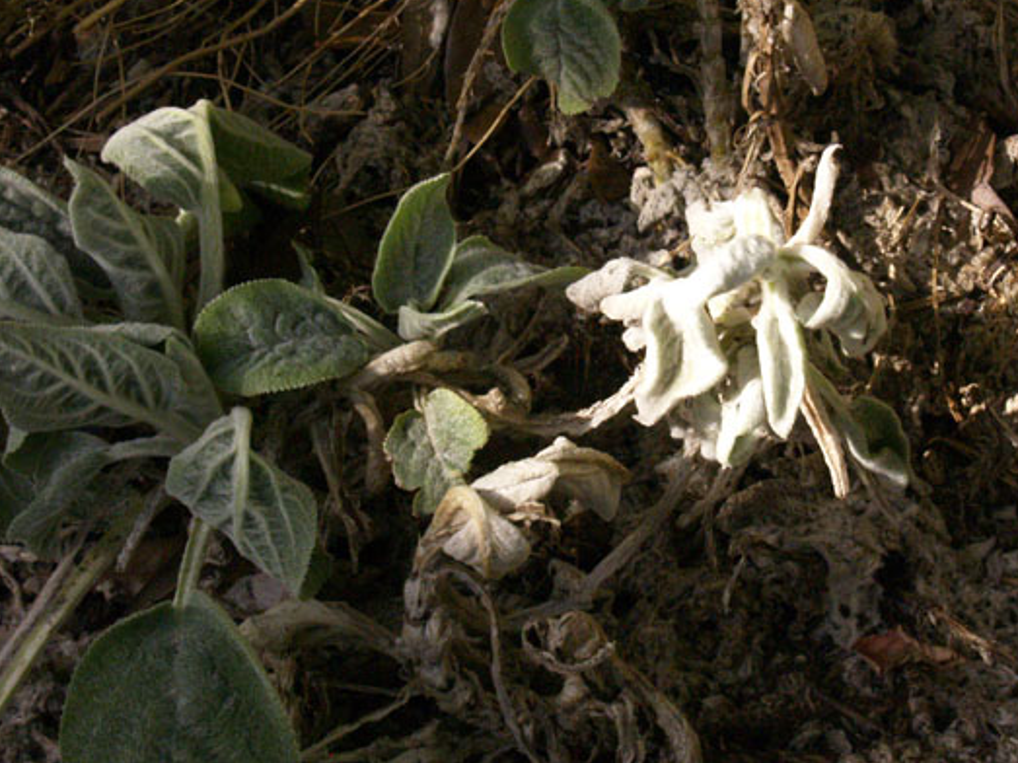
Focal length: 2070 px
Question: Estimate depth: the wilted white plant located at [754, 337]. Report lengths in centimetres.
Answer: Roughly 55.3 centimeters

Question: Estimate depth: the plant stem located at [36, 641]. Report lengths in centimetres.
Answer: Roughly 58.5 centimeters

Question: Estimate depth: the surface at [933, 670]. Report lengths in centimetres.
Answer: Roughly 59.2 centimeters

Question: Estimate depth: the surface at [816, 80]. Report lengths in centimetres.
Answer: Roughly 62.4 centimeters

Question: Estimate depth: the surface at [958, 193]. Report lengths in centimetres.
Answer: Roughly 63.6 centimeters

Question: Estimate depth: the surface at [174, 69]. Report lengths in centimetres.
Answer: Roughly 66.7 centimeters

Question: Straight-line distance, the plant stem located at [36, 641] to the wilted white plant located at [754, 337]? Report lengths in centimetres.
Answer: Roughly 22.0 centimeters

